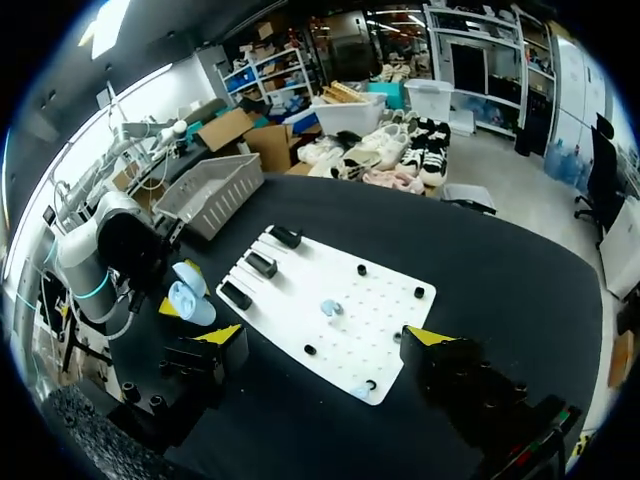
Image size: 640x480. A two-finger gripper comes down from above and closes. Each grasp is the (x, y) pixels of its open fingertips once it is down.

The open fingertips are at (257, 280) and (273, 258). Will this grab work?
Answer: Yes

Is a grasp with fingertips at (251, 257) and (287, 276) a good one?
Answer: Yes

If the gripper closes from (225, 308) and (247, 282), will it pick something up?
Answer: Yes

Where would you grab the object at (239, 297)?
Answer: [[230, 308], [247, 286]]

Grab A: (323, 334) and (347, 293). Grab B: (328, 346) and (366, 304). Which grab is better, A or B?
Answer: A

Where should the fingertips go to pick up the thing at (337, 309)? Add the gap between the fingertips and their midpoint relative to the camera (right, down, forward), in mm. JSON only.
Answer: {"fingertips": [[314, 331], [351, 291]], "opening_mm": 66, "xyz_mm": [11, 72, 245]}

